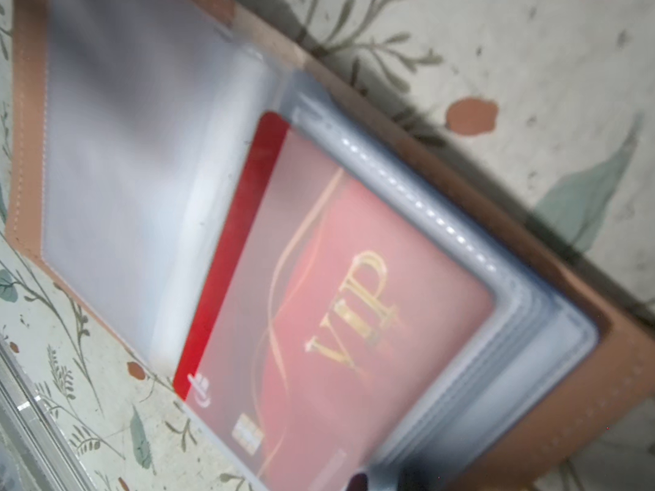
Jaw opening for the red card at x=337, y=312?
Around 54 mm.
Say the depth of the red card at x=337, y=312.
Around 84 mm.
